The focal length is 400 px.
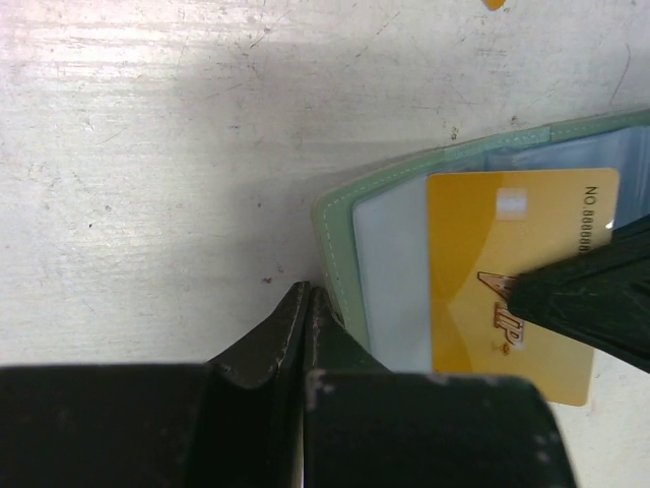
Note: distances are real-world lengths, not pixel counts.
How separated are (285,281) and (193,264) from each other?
33 millimetres

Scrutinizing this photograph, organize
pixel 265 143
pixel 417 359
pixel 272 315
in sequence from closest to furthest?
pixel 272 315 → pixel 265 143 → pixel 417 359

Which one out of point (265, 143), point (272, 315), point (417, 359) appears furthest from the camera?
point (417, 359)

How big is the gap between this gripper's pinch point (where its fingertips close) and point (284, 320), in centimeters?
4.5

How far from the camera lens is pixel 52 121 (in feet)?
0.376

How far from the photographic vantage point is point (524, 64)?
0.138m

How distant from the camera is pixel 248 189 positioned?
13.4cm

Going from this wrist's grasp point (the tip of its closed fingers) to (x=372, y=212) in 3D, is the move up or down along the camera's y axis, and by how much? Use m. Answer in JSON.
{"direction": "up", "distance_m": 0.029}

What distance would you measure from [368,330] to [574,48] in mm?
126

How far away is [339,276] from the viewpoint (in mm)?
146

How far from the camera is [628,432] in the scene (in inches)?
9.00

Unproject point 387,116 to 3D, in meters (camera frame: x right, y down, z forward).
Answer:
(0.022, -0.045, 0.135)

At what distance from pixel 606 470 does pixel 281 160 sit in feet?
0.877

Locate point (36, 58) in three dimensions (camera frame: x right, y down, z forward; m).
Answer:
(-0.079, -0.052, 0.109)

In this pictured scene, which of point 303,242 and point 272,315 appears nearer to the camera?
point 272,315

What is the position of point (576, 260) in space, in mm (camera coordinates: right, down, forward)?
(76, 4, 119)

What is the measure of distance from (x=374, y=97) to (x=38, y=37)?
98 mm

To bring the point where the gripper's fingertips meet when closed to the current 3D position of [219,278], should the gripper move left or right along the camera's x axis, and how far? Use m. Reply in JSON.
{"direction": "left", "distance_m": 0.032}

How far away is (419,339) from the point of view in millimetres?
156

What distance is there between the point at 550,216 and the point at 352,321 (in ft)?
0.247

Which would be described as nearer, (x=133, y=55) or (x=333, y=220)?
(x=133, y=55)

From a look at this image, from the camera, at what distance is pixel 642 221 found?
0.119 m

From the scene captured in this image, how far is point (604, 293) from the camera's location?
0.377 feet

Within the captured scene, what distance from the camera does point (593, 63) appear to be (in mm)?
143

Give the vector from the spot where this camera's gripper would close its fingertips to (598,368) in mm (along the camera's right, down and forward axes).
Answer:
(147, 45, 54)

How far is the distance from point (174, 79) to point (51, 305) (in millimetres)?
86
